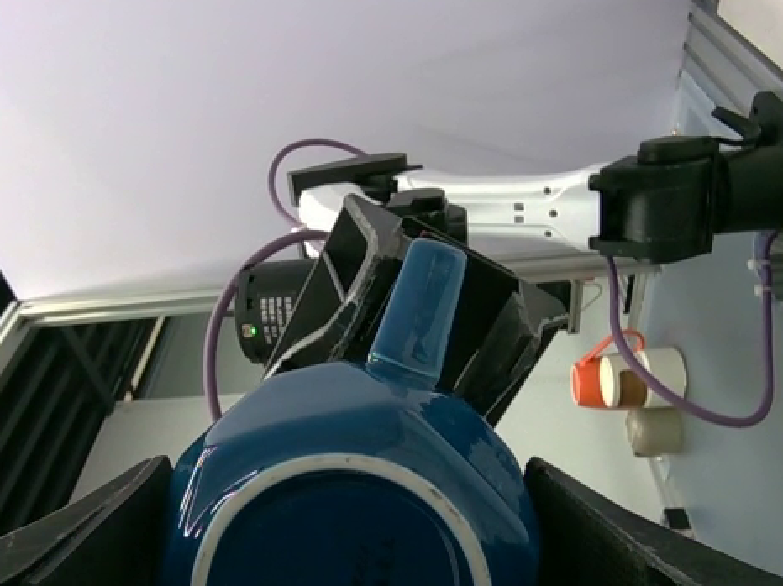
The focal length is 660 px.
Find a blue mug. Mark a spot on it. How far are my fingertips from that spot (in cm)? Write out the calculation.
Where the fingertips would meet: pixel (345, 441), depth ≈ 14.9 cm
Blue mug: pixel (350, 561), depth ≈ 10.4 cm
Ahead = object depth − fingertip depth = 10.4 − 14.9 = -4.5 cm
Right of the fingertips ≈ 0.1 cm
Down from the fingertips ≈ 1.4 cm
Straight-line distance = √(ahead² + right² + down²) = √((-4.5)² + 0.1² + 1.4²) = 4.7 cm
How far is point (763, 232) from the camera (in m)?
0.553
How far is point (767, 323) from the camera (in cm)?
55.4
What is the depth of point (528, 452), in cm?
305.9
